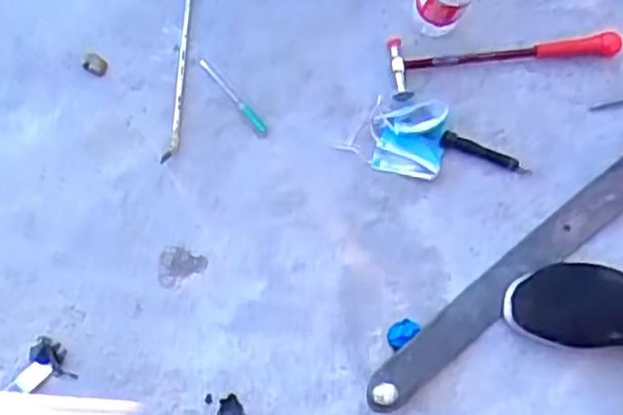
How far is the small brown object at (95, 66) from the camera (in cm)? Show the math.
Edges: (83, 58), (107, 70)
Physical span across the line of sight ≈ 3.4 cm
Span in pixels = √((107 − 83)² + (70 − 58)²) = 27 px
Focal length ≈ 710 px
Depth = focal length × physical span / span in pixels = 710 × 3.4 / 27 = 89.4 cm
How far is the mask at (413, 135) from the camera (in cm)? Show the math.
Edges: (427, 100), (426, 180)
Physical span across the line of sight ≈ 9.9 cm
Span in pixels = √((427 − 426)² + (180 − 100)²) = 80 px
Depth = focal length × physical span / span in pixels = 710 × 9.9 / 80 = 87.9 cm
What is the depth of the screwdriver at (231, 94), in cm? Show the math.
Edges: (202, 58), (266, 134)
Physical span across the line of sight ≈ 13.0 cm
Span in pixels = √((266 − 202)² + (134 − 58)²) = 99 px
Depth = focal length × physical span / span in pixels = 710 × 13.0 / 99 = 93.2 cm
